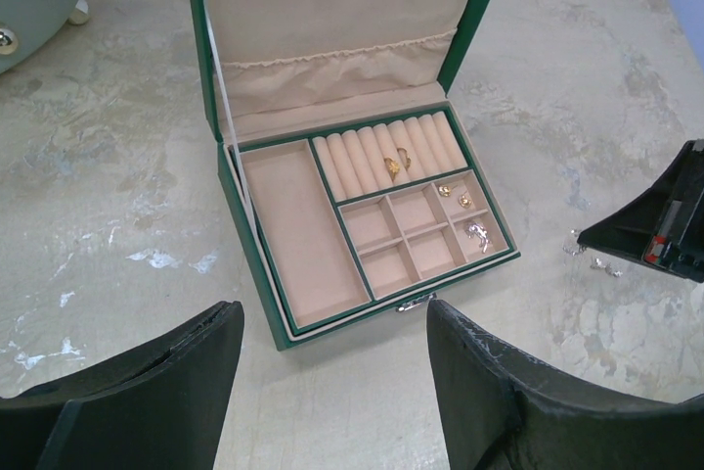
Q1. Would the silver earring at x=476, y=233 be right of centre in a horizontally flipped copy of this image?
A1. no

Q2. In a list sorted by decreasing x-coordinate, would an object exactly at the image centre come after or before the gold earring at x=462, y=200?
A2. after

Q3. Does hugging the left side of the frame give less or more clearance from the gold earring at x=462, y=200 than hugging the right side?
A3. more

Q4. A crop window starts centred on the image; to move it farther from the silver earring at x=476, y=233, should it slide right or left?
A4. left

